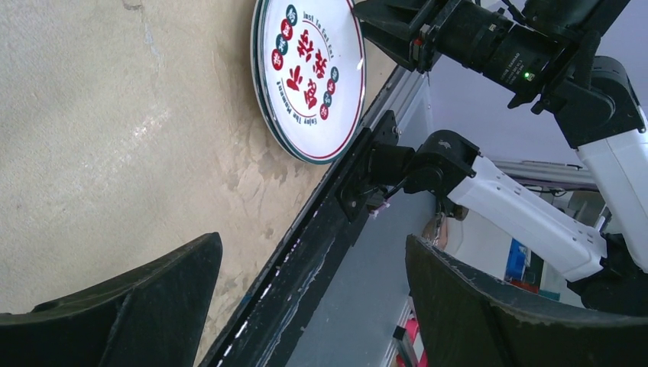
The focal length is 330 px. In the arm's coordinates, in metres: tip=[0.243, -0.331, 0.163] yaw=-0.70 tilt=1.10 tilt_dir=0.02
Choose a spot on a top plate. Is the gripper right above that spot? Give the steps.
Top plate: pixel (311, 50)
Spot straight below the gripper: (136, 193)
Error right in the picture ≈ 0.186 m
Error up in the picture ≈ 0.122 m
Picture right, in the arm's axes = (cos(yaw), sin(yaw)) = (cos(-0.70), sin(-0.70)) = (0.765, -0.644)
Picture up, in the arm's axes = (-sin(yaw), cos(yaw)) = (0.644, 0.765)
Move = error right · picture right + error up · picture up = 0.186 · (0.765, -0.644) + 0.122 · (0.644, 0.765) = (0.221, -0.026) m
Goal = tip + move = (0.243, -0.331) + (0.221, -0.026) = (0.464, -0.357) m
Length of the move = √(0.221² + (-0.026)²) = 0.223 m
Lined up (within 0.02 m)? 0.223 ≥ 0.02, so no
